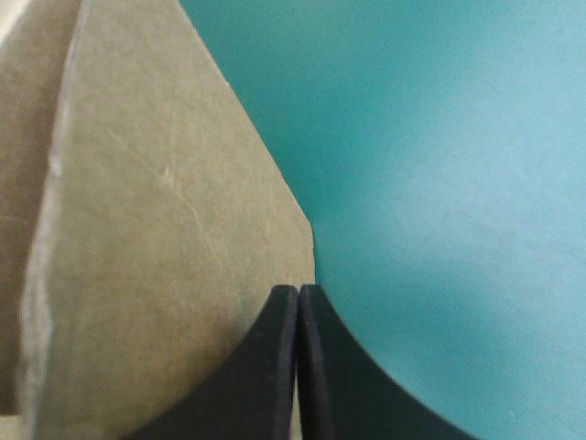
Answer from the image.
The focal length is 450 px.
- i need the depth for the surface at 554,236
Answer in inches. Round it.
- ~8 inches
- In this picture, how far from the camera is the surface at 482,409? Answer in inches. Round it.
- ~8 inches
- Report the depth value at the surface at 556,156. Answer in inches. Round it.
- ~8 inches
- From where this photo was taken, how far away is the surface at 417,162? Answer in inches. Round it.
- ~9 inches
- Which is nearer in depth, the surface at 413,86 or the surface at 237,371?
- the surface at 237,371
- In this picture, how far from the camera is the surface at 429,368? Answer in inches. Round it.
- ~8 inches
